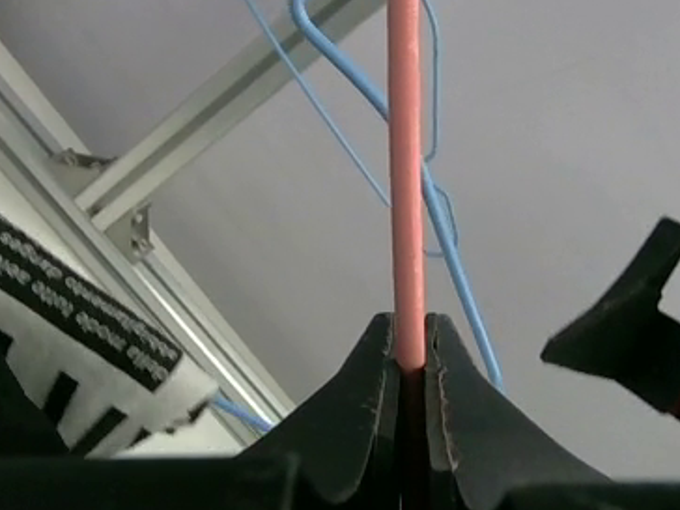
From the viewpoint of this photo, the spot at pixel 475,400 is 3.8 in away.
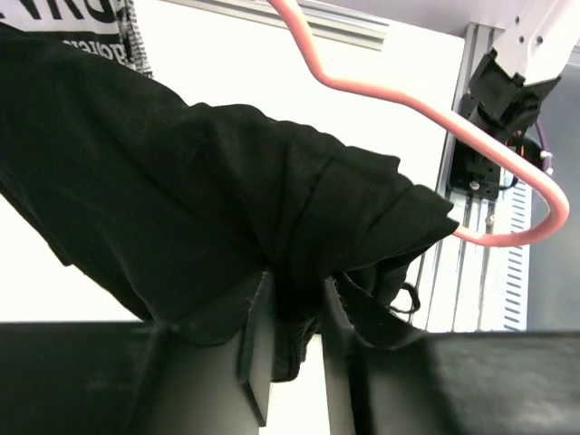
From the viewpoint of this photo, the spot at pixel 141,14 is 26.2 in away.
